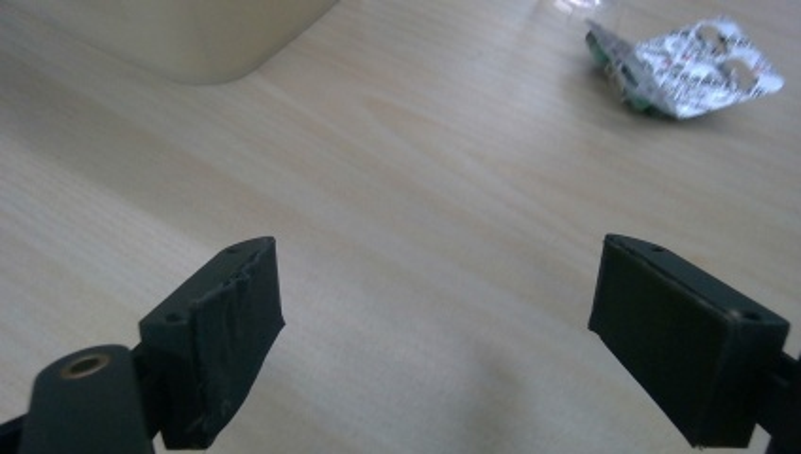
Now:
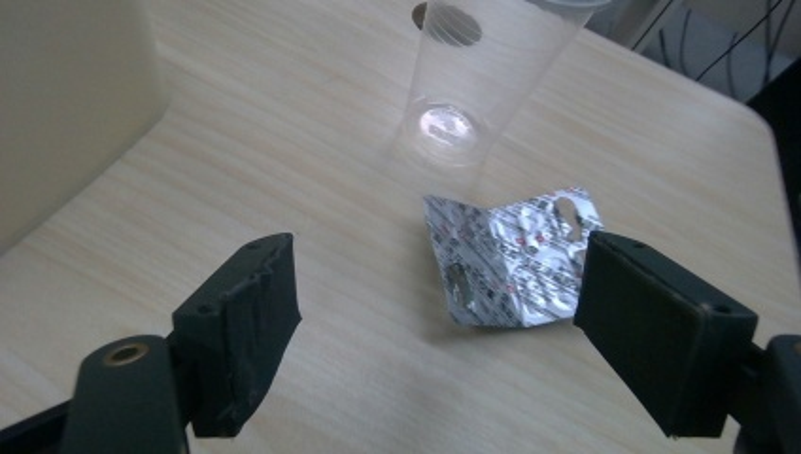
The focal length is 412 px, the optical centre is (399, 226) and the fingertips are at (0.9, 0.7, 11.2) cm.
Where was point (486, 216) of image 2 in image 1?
[633, 48]
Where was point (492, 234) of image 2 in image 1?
[639, 59]
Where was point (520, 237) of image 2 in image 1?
[666, 59]
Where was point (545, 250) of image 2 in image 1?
[691, 65]
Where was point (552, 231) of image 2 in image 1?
[697, 50]
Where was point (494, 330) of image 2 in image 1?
[656, 112]
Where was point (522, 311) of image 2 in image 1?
[675, 108]
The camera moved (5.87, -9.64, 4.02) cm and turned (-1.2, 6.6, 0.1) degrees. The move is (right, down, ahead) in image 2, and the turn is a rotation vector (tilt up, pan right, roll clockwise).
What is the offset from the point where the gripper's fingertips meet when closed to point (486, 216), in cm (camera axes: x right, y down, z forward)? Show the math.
Same point in image 1: (633, 48)
Lens distortion: small
Corrected for the turn = (633, 48) rotated by (1.2, -6.6, -0.1) degrees = (575, 48)
Parallax in y = 48 - 216 = -168 px
Pixels from centre = 48 - 226 = -178 px
Depth = (focal length * move down - pixels from centre * move ahead) / parallax = (412 * (-9.64) - (-178) * 4.02) / (-168) = (-3971.68 - (-715.56)) / (-168) = -3256.12 / (-168) = 19.4 cm
Right of the camera = (x - centre x) * depth / focal length = (486 - 399) * 19.4 / 412 = 4.1 cm
Down from the camera = (y - centre y) * depth / focal length = (216 - 226) * 19.4 / 412 = -0.5 cm
From the fingertips = (right, down, depth) - fingertips = (4.1, -0.5, 19.4) - (0.9, 0.7, 11.2) = (3.2, -1.2, 8.2) cm
Between the fingers? no
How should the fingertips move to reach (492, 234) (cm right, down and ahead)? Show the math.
Same point in image 1: (639, 59)
Lens distortion: small
Corrected for the turn = (639, 59) rotated by (1.2, -6.6, -0.1) degrees = (581, 58)
Parallax in y = 58 - 234 = -176 px
Pixels from centre = 58 - 226 = -168 px
Depth = (focal length * move down - pixels from centre * move ahead) / parallax = (412 * (-9.64) - (-168) * 4.02) / (-176) = (-3971.68 - (-675.36)) / (-176) = -3296.32 / (-176) = 18.7 cm
Right of the camera = (x - centre x) * depth / focal length = (492 - 399) * 18.7 / 412 = 4.2 cm
Down from the camera = (y - centre y) * depth / focal length = (234 - 226) * 18.7 / 412 = 0.4 cm
From the fingertips = (right, down, depth) - fingertips = (4.2, 0.4, 18.7) - (0.9, 0.7, 11.2) = (3.3, -0.3, 7.5) cm
Between the fingers? no
